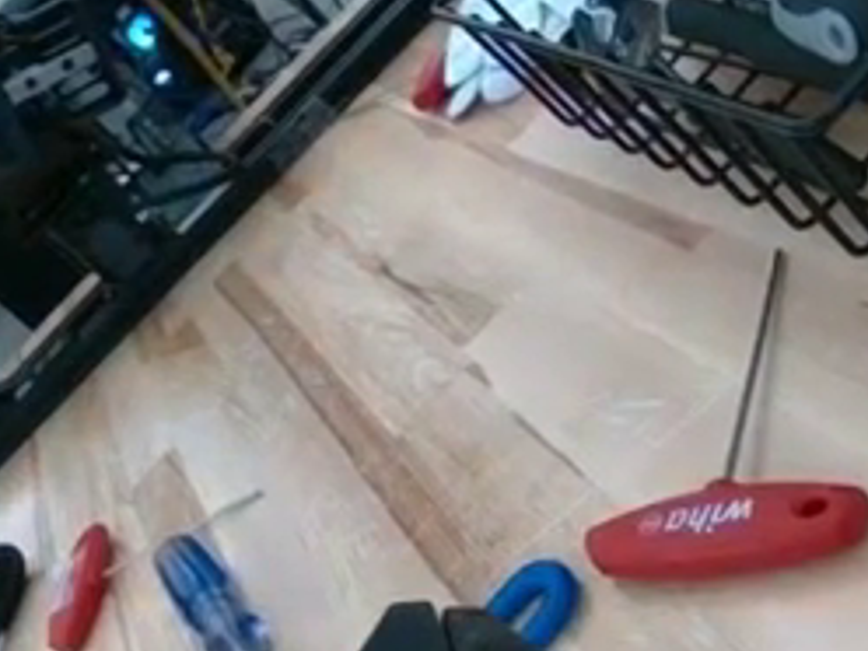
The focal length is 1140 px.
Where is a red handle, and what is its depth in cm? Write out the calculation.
Location: (733, 530)
Endpoints: (723, 480), (735, 570)
Apparent span = √((735 − 723)² + (570 − 480)²) = 91 px
Actual span ≈ 2.3 cm
Distance from the camera = focal length × actual span ÷ apparent span = 1140 × 2.3 ÷ 91 = 28.8 cm
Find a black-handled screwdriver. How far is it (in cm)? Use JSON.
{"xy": [1, 572], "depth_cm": 59.8}
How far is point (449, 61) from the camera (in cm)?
61.5
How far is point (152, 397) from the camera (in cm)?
64.6
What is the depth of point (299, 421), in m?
0.506
